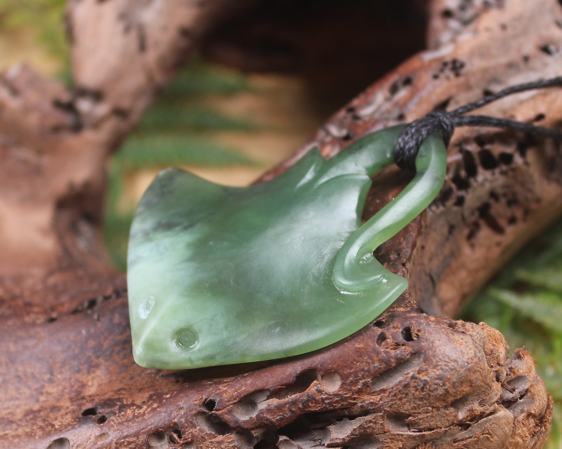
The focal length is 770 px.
| the green jade stone overall length | 1.8 inches |
| the green jade stone camera distance | 4.0 inches |
